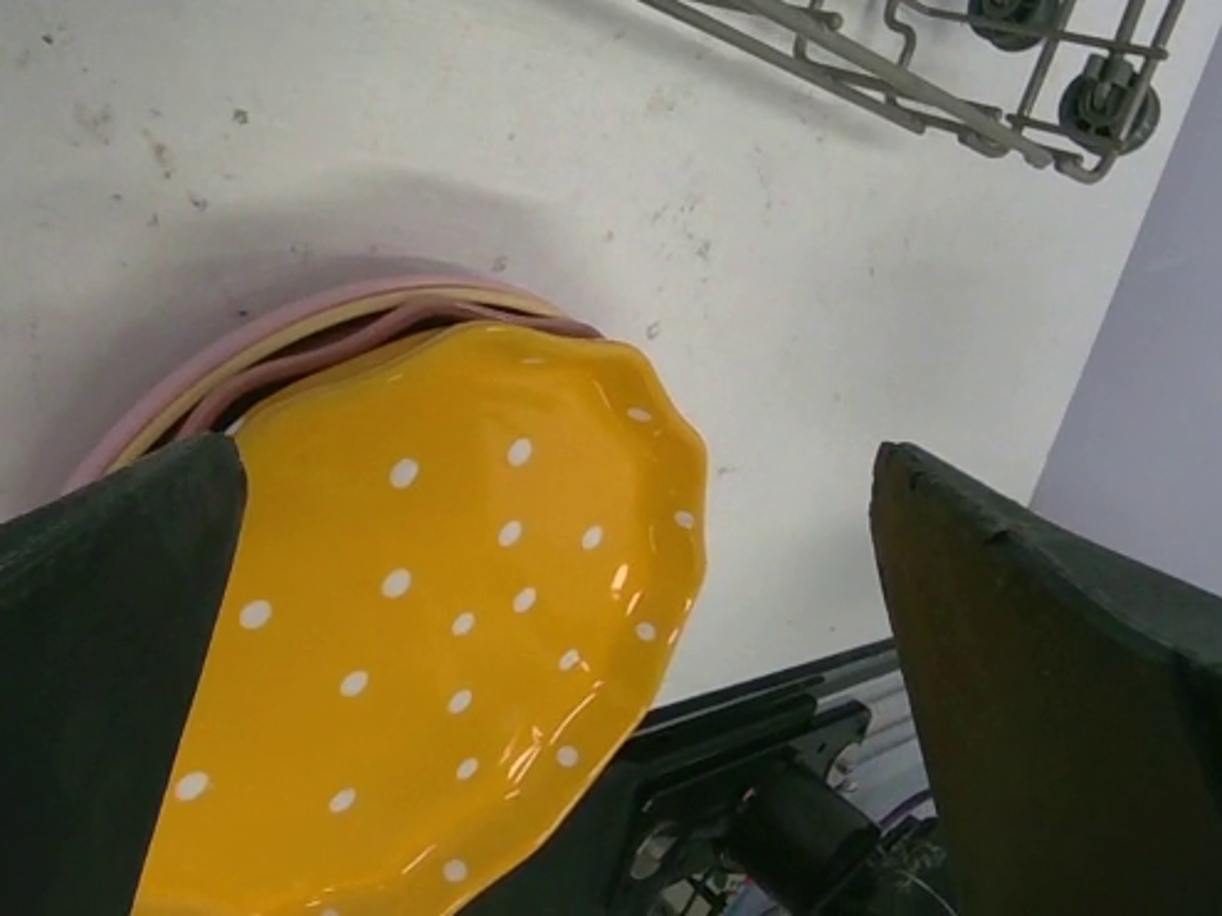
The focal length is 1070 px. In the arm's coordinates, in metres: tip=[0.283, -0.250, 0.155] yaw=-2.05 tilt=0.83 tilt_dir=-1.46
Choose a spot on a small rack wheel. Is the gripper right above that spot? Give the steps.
Small rack wheel: at (1013, 3)
Going straight down, the gripper lands at: (150, 203)
Gap right in the image ≈ 0.307 m
Gap up in the image ≈ 0.018 m
Image right, in the arm's axes = (cos(yaw), sin(yaw)) = (cos(-2.05), sin(-2.05)) = (-0.461, -0.887)
Image up, in the arm's axes = (-sin(yaw), cos(yaw)) = (0.887, -0.461)
Move = gap right × image right + gap up × image up = 0.307 × (-0.461, -0.887) + 0.018 × (0.887, -0.461) = (-0.126, -0.281) m
Target = tip + move = (0.283, -0.250) + (-0.126, -0.281) = (0.157, -0.531) m
Distance to move = √((-0.126)² + (-0.281)²) = 0.308 m
Lined up (within 0.02 m)? 0.308 ≥ 0.02, so no
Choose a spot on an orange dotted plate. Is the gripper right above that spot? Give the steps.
Orange dotted plate: at (467, 571)
Going straight down, the gripper lands at: (150, 203)
Gap right in the image ≈ 0.049 m
Gap up in the image ≈ -0.104 m
Image right, in the arm's axes = (cos(yaw), sin(yaw)) = (cos(-2.05), sin(-2.05)) = (-0.461, -0.887)
Image up, in the arm's axes = (-sin(yaw), cos(yaw)) = (0.887, -0.461)
Move = gap right × image right + gap up × image up = 0.049 × (-0.461, -0.887) + (-0.104) × (0.887, -0.461) = (-0.115, 0.004) m
Target = tip + move = (0.283, -0.250) + (-0.115, 0.004) = (0.168, -0.246) m
Distance to move = √((-0.115)² + 0.004²) = 0.115 m
Lined up (within 0.02 m)? 0.115 ≥ 0.02, so no
